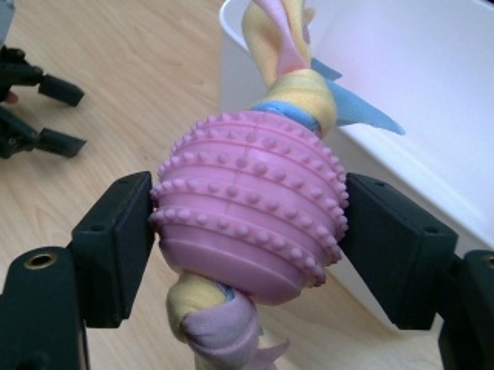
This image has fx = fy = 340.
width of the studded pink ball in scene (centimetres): 5.2
